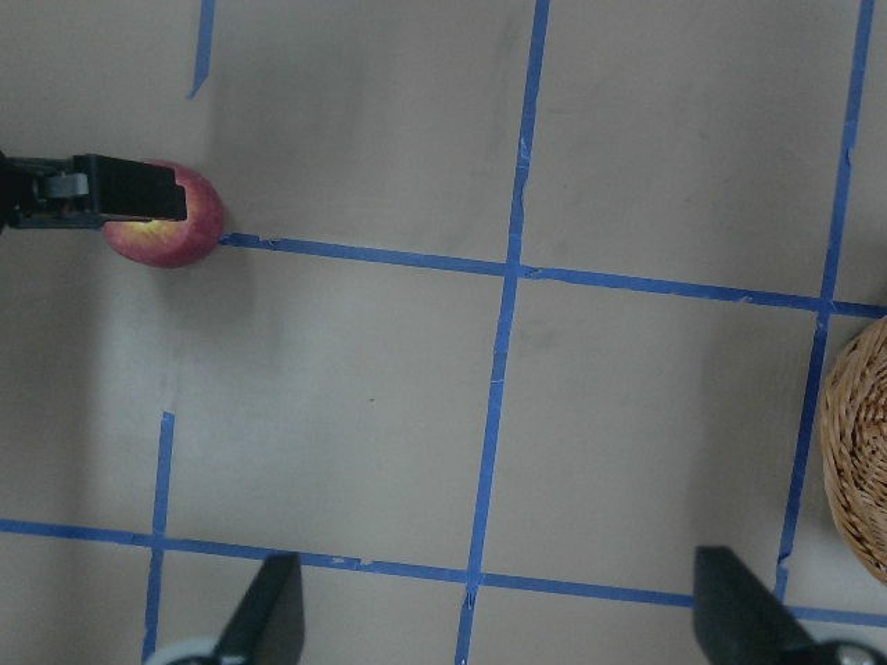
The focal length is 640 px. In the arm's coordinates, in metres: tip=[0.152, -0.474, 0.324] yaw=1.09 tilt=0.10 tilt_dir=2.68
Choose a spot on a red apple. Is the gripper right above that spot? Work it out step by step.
Red apple: at (158, 243)
Where the gripper would land: (465, 405)
Offset right in the picture ≈ -0.198 m
Offset up in the picture ≈ 0.119 m
Picture right, in the arm's axes = (cos(yaw), sin(yaw)) = (cos(1.09), sin(1.09)) = (0.462, 0.887)
Picture up, in the arm's axes = (-sin(yaw), cos(yaw)) = (-0.887, 0.462)
Move = offset right · picture right + offset up · picture up = -0.198 · (0.462, 0.887) + 0.119 · (-0.887, 0.462) = (-0.197, -0.121) m
Target = tip + move = (0.152, -0.474) + (-0.197, -0.121) = (-0.045, -0.595) m
Distance to move = √((-0.197)² + (-0.121)²) = 0.231 m
Lined up (within 0.02 m)? 0.231 ≥ 0.02, so no
